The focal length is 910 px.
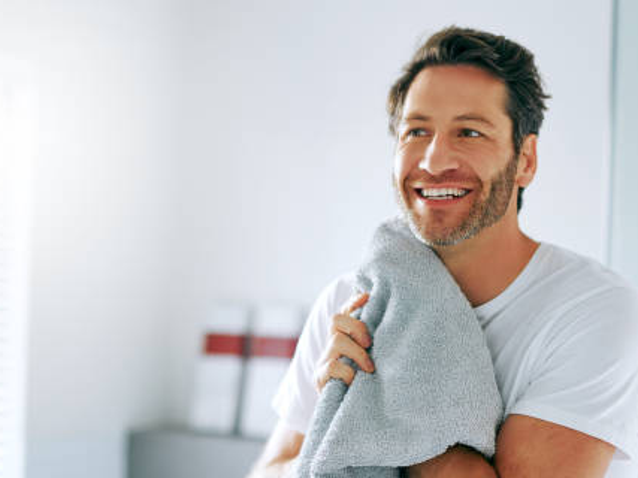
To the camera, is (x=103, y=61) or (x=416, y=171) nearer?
(x=416, y=171)

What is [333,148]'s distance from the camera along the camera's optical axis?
8.46ft

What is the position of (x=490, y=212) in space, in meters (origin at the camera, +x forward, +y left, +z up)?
(1.21, -0.23, 0.03)

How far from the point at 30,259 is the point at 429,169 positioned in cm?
152

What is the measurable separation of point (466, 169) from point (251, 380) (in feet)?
5.08

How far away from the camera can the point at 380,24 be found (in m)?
2.49

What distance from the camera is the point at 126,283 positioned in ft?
8.93

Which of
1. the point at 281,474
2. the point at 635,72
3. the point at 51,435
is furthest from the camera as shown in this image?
the point at 51,435

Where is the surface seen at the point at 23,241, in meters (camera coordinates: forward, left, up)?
(2.41, 0.78, -0.01)

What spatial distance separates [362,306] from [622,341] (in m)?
0.33

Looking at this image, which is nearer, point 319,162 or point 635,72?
point 635,72

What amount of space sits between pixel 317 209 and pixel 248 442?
68cm

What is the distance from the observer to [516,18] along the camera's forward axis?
223 centimetres

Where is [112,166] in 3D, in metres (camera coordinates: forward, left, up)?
(2.68, 0.60, 0.21)

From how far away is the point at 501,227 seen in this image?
1.24 meters

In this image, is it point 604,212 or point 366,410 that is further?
point 604,212

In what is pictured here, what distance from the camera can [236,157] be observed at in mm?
2769

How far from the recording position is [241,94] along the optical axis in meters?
2.77

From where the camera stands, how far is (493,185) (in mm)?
1221

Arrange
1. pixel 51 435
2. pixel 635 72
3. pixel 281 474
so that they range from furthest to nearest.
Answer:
pixel 51 435 > pixel 635 72 > pixel 281 474

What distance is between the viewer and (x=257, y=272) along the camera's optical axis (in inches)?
107

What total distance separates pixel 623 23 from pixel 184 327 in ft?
5.18

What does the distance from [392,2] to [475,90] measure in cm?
133
